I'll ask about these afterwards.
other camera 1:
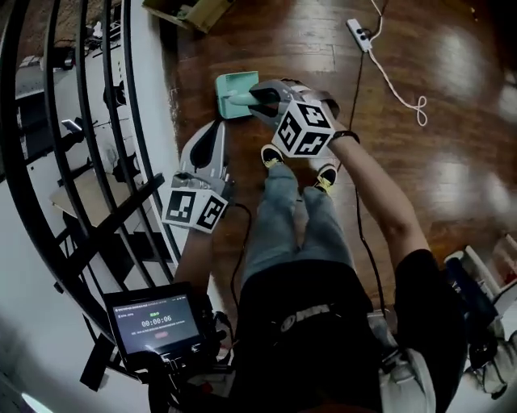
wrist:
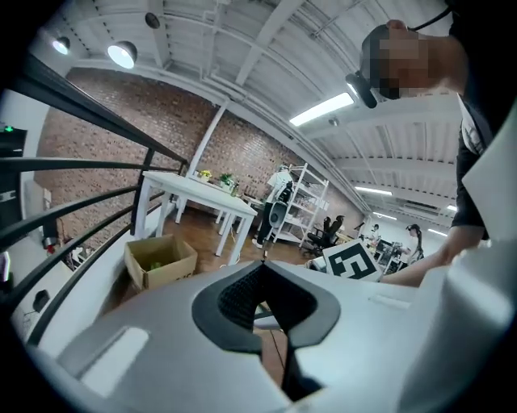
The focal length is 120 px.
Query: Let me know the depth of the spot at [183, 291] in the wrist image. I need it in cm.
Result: Around 5.6 cm.
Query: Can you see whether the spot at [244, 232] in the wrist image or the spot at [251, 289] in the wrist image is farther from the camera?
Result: The spot at [244, 232] in the wrist image.
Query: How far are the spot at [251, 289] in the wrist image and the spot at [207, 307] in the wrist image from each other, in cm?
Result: Around 4.5 cm.
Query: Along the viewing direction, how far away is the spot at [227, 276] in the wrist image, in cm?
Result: Around 7.7 cm.
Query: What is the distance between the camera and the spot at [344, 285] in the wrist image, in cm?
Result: Around 6.2 cm.
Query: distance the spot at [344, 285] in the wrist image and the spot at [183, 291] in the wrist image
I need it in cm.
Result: Around 10.0 cm.
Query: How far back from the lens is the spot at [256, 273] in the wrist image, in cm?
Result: Around 9.2 cm.
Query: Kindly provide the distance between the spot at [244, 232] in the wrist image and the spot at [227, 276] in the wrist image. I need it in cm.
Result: Around 93.4 cm.
